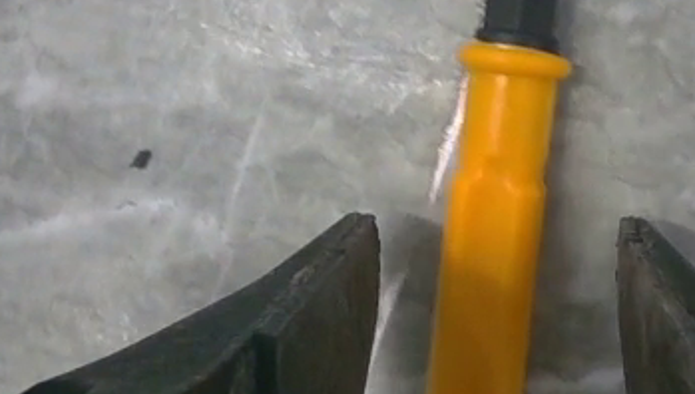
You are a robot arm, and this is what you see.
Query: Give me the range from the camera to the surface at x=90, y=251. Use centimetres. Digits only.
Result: 18.2
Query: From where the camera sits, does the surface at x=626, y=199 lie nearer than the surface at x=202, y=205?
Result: yes
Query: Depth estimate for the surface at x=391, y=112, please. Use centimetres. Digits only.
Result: 16.0
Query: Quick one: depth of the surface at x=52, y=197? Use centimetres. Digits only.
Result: 18.5
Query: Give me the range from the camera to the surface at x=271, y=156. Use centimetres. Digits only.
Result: 16.9
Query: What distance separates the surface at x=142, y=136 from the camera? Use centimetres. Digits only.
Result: 17.7
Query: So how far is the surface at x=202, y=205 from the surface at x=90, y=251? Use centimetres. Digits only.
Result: 2.5
